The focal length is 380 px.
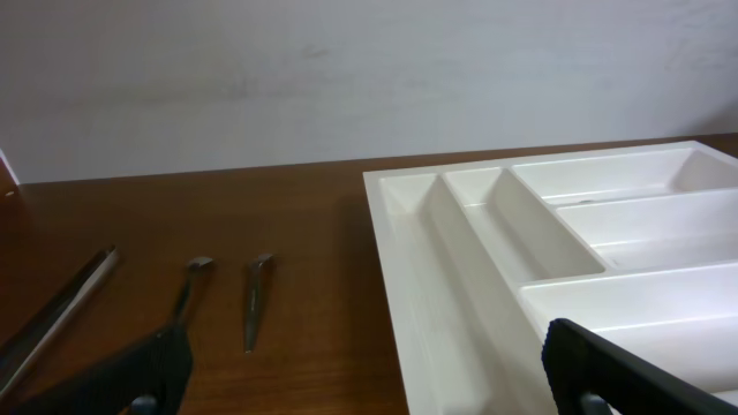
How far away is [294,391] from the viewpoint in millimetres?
265

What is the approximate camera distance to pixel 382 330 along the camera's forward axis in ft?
1.01

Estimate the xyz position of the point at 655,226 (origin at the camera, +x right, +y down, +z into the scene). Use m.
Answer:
(0.292, 0.018, 0.380)

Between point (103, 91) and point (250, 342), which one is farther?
point (103, 91)

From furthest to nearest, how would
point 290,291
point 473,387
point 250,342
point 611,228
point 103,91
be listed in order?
point 103,91 > point 611,228 > point 290,291 > point 250,342 > point 473,387

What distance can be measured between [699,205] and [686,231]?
0.093 ft

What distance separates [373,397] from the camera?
0.26 metres

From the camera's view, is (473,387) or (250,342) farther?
(250,342)

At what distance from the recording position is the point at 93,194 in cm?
55.8

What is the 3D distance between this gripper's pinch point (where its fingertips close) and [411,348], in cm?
14.2

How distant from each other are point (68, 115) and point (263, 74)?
0.30 meters

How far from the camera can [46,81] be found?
53.4cm

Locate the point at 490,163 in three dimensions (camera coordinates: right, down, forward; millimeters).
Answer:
(149, -56, 464)

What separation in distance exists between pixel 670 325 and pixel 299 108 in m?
0.51

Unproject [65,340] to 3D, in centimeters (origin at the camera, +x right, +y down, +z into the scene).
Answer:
(-26.0, 11.3, 31.6)

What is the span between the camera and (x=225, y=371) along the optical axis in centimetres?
28.2

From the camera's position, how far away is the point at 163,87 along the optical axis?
547 mm

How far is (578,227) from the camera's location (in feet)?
1.24

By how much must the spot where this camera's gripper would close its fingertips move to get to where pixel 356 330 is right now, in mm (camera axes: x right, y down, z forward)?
(-10, 67, 215)

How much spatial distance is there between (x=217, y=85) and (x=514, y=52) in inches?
17.48

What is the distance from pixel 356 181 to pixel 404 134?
12.2cm

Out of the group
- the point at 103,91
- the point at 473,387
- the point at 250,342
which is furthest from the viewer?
the point at 103,91

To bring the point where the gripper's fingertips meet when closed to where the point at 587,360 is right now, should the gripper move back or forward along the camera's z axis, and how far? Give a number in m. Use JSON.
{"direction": "back", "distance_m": 0.018}

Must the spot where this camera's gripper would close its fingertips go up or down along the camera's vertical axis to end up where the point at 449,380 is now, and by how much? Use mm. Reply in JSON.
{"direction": "down", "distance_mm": 92}

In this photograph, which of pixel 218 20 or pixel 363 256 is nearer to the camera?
pixel 363 256

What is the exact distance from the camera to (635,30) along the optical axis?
549mm

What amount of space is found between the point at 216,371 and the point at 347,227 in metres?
0.21
